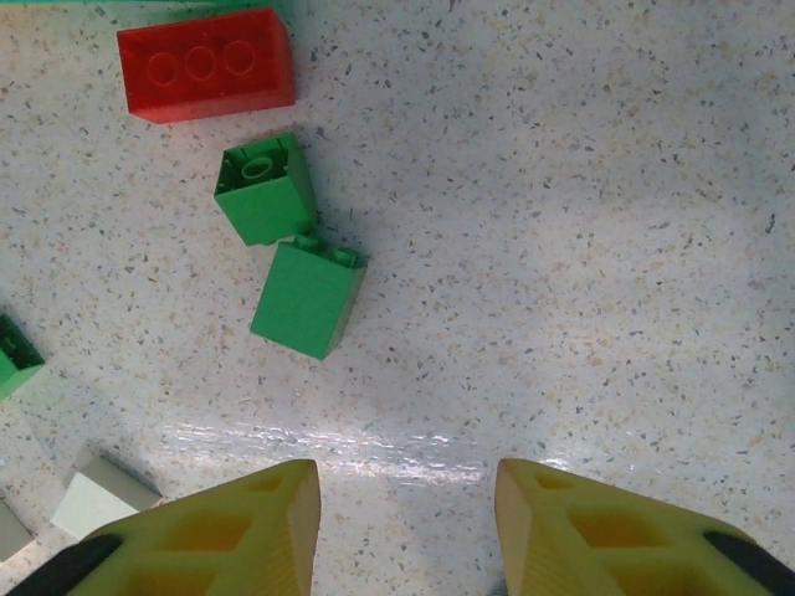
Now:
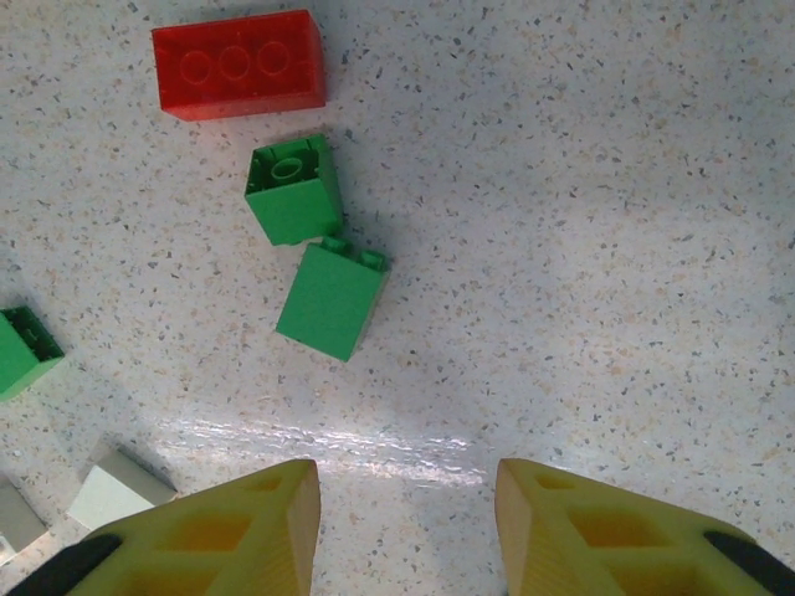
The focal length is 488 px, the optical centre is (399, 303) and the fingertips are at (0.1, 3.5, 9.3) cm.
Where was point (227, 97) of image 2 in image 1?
[194, 98]
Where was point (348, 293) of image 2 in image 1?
[323, 291]
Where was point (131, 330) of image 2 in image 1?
[110, 336]
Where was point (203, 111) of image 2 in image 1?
[172, 112]
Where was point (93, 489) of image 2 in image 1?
[77, 497]
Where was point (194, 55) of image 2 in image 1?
[160, 56]
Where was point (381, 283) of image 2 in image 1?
[357, 281]
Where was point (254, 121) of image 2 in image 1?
[225, 121]
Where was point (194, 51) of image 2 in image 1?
[160, 53]
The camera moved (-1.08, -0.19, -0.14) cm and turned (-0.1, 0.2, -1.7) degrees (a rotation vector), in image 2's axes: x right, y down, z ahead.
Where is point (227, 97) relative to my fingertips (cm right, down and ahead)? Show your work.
Same point in image 1: (194, 98)
Lens distortion: small
With the camera's turn undone = (194, 98) rotated by (0.1, -0.2, 1.7) degrees = (198, 91)
Disparity in x = 198 − 227 = -29 px
Pixels from centre = 198 − 399 = -201 px
Depth = (focal length × move right − pixels from centre × move ahead) / disparity = (488 × (-1.08) − (-201) × (-0.14)) / (-29) = (-527.04 − 28.14) / (-29) = -555.18 / (-29) = 19.1 cm
Right of the camera = (x − centre x) × depth / focal length = (227 − 399) × 19.1 / 488 = -6.7 cm
Down from the camera = (y − centre y) × depth / focal length = (97 − 303) × 19.1 / 488 = -8.1 cm
From the fingertips = (right, down, depth) − fingertips = (-6.7, -8.1, 19.1) − (0.1, 3.5, 9.3) = (-6.8, -11.6, 9.8) cm
Is that point where the fingertips would close? no
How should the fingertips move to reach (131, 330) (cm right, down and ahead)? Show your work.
Same point in image 1: (110, 336)
Lens distortion: small
With the camera's turn undone = (110, 336) rotated by (0.1, -0.2, 1.7) degrees = (107, 327)
Disparity in x = 107 − 131 = -24 px
Pixels from centre = 107 − 399 = -292 px
Depth = (focal length × move right − pixels from centre × move ahead) / disparity = (488 × (-1.08) − (-292) × (-0.14)) / (-24) = (-527.04 − 40.88) / (-24) = -567.92 / (-24) = 23.7 cm
Right of the camera ≈ -13.2 cm
Down from the camera ≈ 1.4 cm
From the fingertips = (right, down, depth) − fingertips = (-13.2, 1.4, 23.7) − (0.1, 3.5, 9.3) = (-13.3, -2.1, 14.4) cm
Is that point where the fingertips would close? no
